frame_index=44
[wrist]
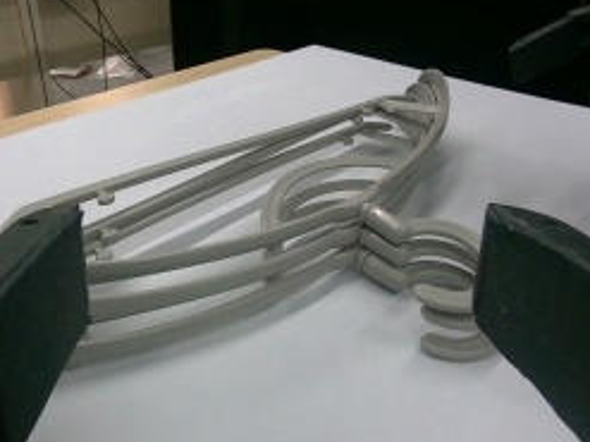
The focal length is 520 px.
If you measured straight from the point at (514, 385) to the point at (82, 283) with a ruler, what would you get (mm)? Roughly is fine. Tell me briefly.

Somewhere around 226 mm.

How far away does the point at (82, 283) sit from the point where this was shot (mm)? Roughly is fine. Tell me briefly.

Estimated at 93 mm.

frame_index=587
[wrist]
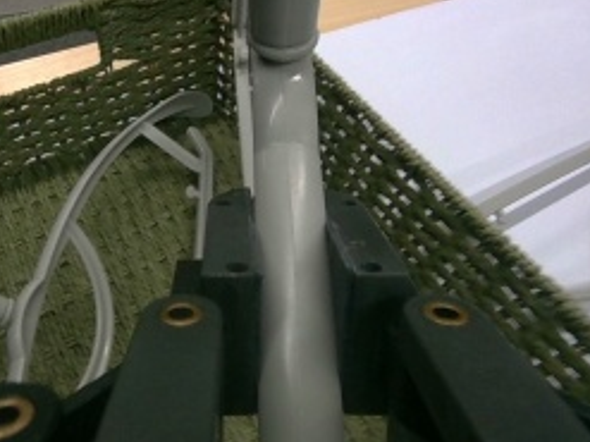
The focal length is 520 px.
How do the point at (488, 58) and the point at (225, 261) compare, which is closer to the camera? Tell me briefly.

The point at (225, 261), it seems.

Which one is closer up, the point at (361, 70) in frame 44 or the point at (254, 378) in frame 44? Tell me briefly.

The point at (254, 378) in frame 44 is in front.

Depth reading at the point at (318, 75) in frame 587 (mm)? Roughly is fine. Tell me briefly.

Somewhere near 289 mm.

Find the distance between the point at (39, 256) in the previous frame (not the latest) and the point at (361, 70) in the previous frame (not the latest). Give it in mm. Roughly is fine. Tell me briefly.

631 mm

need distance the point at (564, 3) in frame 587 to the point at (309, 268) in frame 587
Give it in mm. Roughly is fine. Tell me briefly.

Roughly 660 mm.

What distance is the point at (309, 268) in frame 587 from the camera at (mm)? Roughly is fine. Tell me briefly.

About 94 mm from the camera.

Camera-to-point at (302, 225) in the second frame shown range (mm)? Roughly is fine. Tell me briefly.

I'd say 98 mm.

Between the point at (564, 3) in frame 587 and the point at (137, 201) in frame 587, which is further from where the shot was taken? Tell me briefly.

The point at (564, 3) in frame 587, by depth.

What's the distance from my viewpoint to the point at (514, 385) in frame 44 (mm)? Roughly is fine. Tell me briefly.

That's 257 mm.

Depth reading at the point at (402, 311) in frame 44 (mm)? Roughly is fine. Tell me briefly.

Close to 294 mm.

